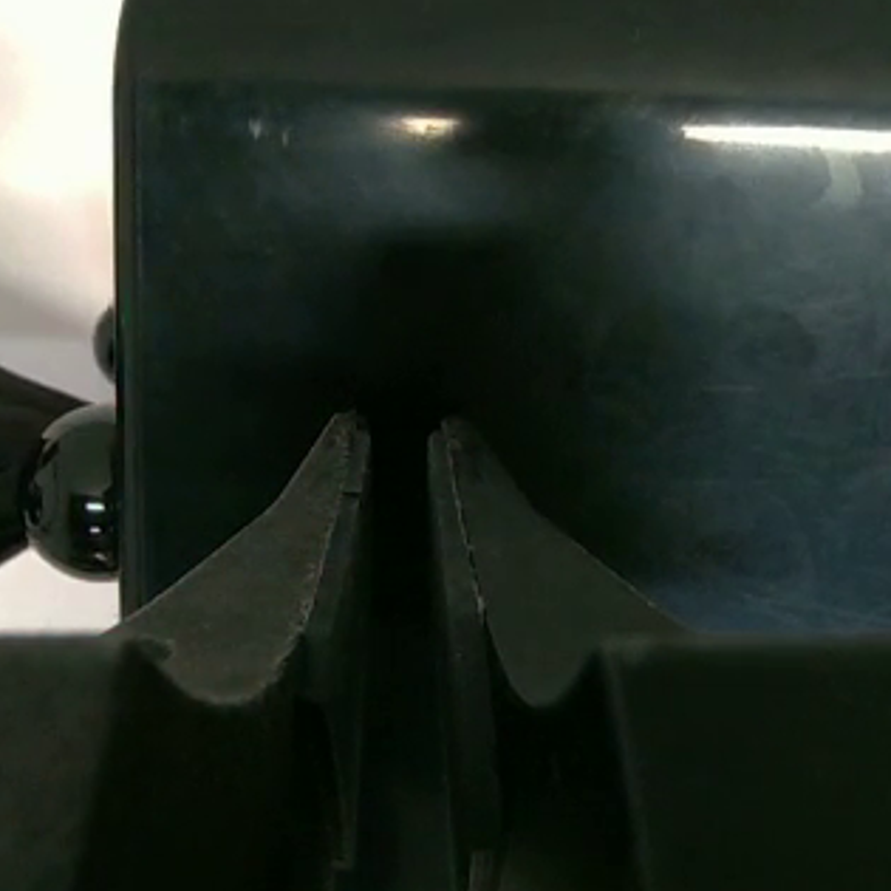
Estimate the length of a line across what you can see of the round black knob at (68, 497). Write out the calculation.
Real span: about 2.6 cm
Edges: (66, 415), (70, 573)
Span in the image = sqrt((70 - 66)^2 + (573 - 415)^2) = 158 px
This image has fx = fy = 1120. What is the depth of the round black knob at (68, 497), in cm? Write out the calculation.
Depth = focal length * real span / span in the image = 1120 * 2.6 / 158 = 18.4 cm
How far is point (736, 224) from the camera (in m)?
0.141
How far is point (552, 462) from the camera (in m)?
0.148
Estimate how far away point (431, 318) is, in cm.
14.7
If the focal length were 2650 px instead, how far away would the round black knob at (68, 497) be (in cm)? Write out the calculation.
Depth = focal length * real span / span in the image = 2650 * 2.6 / 158 = 43.6 cm
